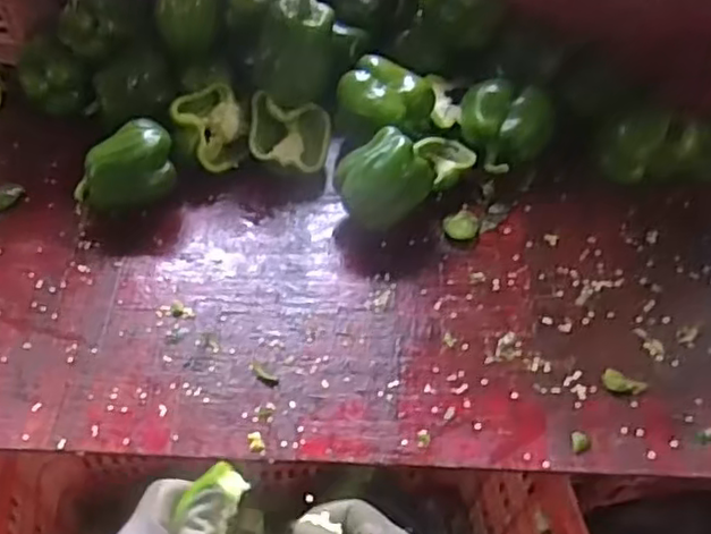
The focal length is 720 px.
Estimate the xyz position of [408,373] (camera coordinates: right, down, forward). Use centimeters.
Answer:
(4.3, 9.1, 62.1)

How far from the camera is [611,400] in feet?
2.047

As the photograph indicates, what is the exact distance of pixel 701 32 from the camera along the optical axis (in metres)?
0.681

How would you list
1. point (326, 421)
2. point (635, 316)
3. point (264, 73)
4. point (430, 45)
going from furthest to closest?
point (430, 45)
point (264, 73)
point (635, 316)
point (326, 421)

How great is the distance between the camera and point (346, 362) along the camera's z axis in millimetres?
624

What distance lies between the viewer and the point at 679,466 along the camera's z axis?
1.935 ft

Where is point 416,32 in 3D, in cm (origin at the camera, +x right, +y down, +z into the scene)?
(6.1, -25.7, 84.9)

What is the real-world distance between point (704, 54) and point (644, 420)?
31.4 centimetres

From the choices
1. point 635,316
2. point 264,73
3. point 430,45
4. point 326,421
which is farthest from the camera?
point 430,45

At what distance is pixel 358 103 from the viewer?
74.3 cm

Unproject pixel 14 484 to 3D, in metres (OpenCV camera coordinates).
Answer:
(-0.321, 0.205, 0.623)

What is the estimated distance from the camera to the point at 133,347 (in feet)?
1.998

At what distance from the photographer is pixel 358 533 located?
464 mm

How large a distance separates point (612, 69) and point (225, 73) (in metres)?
0.394

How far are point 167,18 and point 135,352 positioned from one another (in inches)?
15.25

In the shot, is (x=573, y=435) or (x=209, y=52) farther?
(x=209, y=52)

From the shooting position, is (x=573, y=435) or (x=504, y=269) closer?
(x=573, y=435)

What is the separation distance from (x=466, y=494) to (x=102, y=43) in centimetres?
65.7

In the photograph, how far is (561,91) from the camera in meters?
0.800

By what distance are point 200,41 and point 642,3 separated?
1.390 ft

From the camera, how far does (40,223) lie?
27.82 inches

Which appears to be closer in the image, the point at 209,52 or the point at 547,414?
the point at 547,414

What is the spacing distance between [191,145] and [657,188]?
1.526 ft
